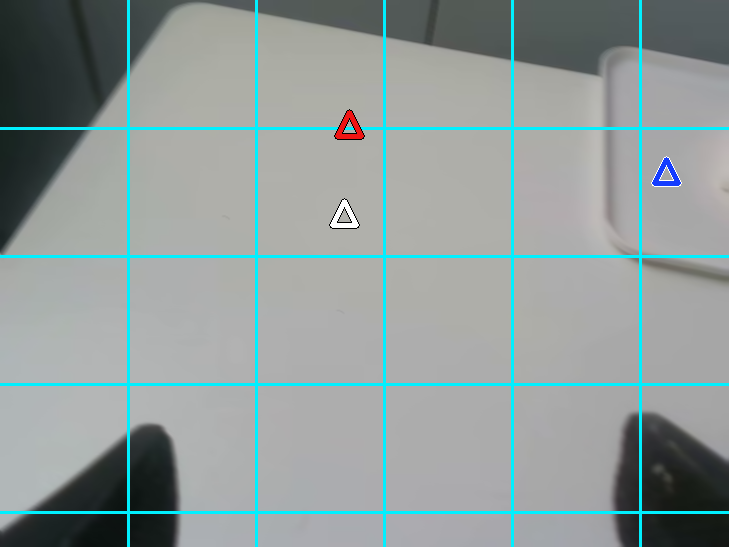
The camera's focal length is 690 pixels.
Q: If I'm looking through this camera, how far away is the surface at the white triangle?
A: 20.5 inches
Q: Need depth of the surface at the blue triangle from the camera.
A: 23.3 inches
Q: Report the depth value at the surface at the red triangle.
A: 23.1 inches
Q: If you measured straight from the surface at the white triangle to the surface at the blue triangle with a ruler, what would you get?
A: 11.2 inches
